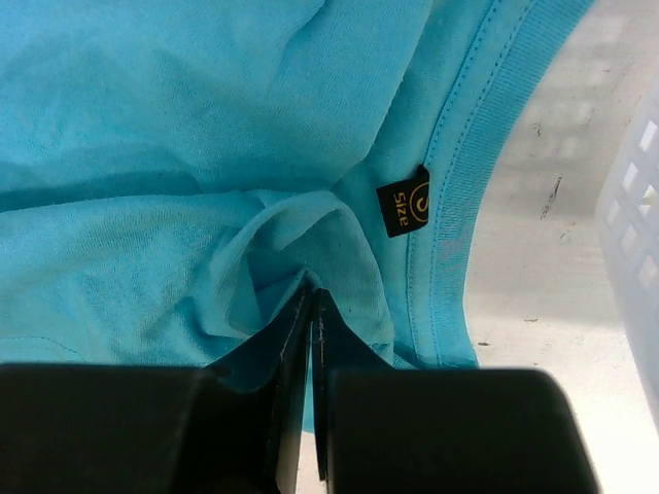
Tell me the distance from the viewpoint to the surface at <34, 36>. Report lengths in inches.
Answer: It's roughly 3.9 inches from the lens.
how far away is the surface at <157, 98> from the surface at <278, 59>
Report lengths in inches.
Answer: About 1.3 inches apart.
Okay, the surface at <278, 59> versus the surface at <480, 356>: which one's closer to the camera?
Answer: Should be the surface at <278, 59>.
